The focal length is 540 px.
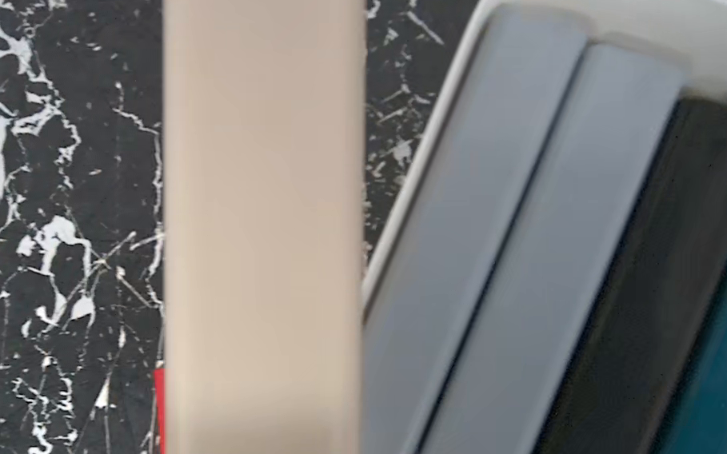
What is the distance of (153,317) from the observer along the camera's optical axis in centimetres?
19.0

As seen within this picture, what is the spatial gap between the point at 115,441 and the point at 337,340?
0.155 m

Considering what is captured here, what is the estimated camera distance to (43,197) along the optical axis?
20.0 centimetres

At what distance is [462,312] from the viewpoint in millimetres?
156

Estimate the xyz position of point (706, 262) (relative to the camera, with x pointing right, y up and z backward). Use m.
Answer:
(0.088, -0.011, -0.160)

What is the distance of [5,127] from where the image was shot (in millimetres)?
207

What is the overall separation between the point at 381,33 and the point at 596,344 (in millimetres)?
130

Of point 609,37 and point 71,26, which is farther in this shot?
point 71,26

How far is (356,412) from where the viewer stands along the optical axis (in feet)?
0.214

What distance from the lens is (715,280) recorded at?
0.159 meters

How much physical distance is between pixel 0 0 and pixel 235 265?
229 mm

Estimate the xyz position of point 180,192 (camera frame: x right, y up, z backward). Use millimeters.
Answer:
(-22, 4, -64)

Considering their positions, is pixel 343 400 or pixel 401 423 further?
pixel 401 423

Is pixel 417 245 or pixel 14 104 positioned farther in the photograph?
pixel 14 104

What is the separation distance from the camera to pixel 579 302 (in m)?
0.157

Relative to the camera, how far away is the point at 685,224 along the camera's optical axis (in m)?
0.163

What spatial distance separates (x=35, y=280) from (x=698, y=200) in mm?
218

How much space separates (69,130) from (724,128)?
0.216m

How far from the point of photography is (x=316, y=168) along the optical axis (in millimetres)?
67

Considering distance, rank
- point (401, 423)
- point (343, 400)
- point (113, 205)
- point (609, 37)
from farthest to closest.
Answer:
point (113, 205) > point (609, 37) > point (401, 423) > point (343, 400)

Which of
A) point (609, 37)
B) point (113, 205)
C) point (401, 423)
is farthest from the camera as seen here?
point (113, 205)

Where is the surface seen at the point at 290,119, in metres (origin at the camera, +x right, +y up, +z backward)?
(-0.009, 0.012, -0.067)

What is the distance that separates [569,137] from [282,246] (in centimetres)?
12.4
